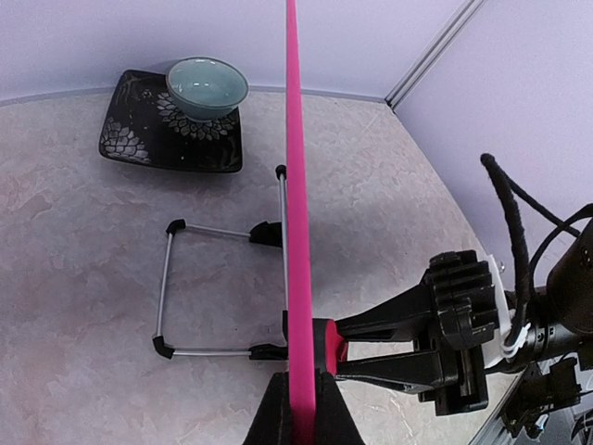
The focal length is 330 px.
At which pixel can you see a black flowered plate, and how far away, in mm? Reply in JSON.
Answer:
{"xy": [138, 140], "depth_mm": 391}

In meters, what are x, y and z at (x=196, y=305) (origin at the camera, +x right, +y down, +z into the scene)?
(-0.107, 0.088, 0.330)

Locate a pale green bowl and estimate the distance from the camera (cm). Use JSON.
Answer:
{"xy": [207, 86], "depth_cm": 45.7}

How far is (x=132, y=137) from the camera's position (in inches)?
15.27

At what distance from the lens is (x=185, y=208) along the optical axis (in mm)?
387

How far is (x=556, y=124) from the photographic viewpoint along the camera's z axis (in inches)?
20.58

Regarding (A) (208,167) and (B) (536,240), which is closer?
(A) (208,167)

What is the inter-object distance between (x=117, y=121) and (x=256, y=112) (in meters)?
0.24

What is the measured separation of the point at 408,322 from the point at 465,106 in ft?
2.33

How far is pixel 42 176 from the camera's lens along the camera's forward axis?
31.2cm

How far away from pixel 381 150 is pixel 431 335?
20.98 inches

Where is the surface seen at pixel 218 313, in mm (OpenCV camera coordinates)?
(-85, 97, 336)

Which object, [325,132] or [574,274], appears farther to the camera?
[325,132]

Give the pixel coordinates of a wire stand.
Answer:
[165,287]

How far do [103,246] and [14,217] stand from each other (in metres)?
0.12

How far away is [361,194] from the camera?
548 millimetres

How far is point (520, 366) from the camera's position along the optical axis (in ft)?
0.58

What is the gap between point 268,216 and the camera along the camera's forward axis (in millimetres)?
436

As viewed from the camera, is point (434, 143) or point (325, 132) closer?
point (325, 132)

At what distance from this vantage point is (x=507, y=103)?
23.93 inches
